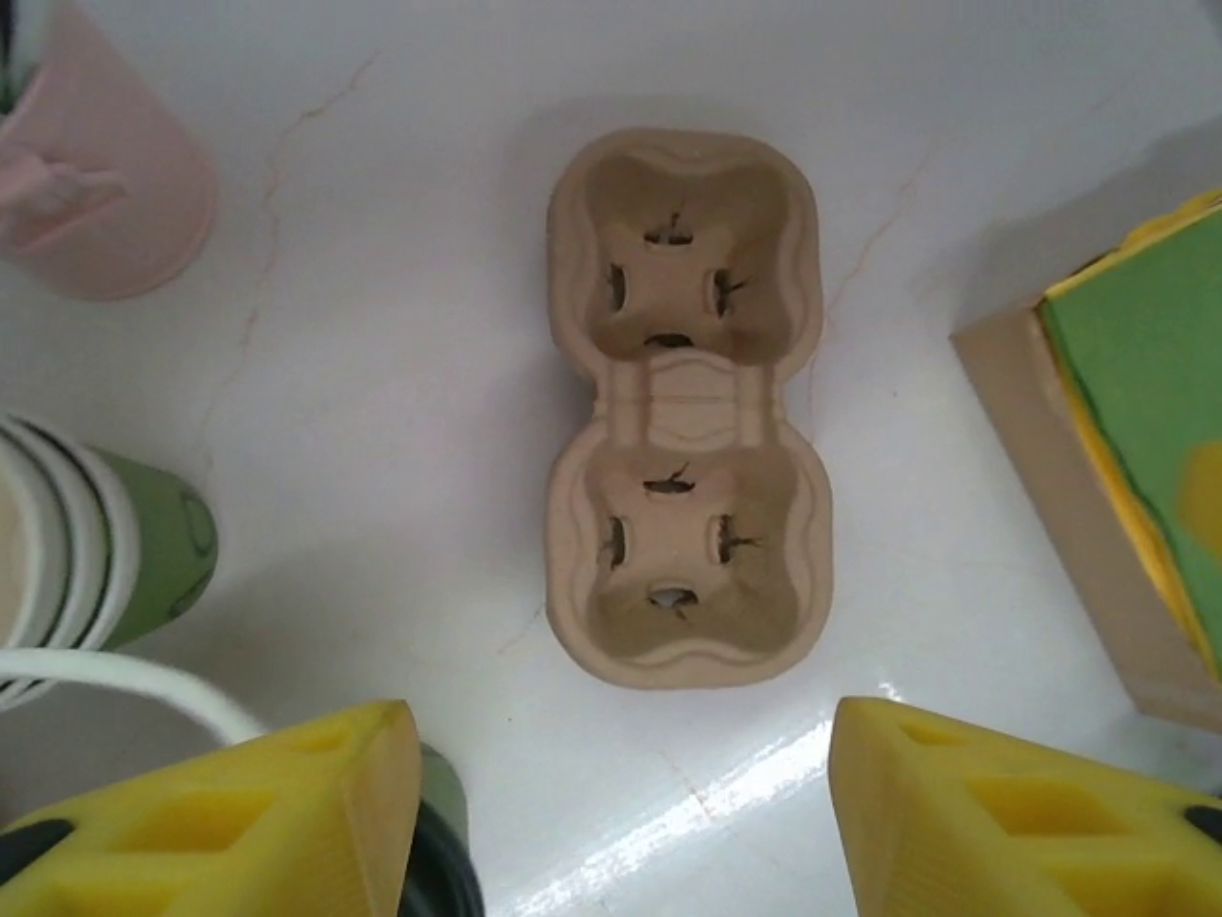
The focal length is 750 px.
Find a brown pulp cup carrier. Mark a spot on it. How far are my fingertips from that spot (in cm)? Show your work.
Where the fingertips would meet: at (624, 737), depth: about 9.4 cm
Brown pulp cup carrier: at (690, 501), depth: about 32.0 cm
Forward = object depth - fingertip depth = 32.0 - 9.4 = 22.6 cm
Right of the fingertips: about 3.2 cm
Down from the fingertips: about -1.6 cm
Distance = sqrt(forward^2 + right^2 + down^2) = sqrt(22.6^2 + 3.2^2 + (-1.6)^2) = 22.9 cm
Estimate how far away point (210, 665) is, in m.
0.312
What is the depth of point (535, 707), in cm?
32.6
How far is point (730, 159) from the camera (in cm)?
29.3
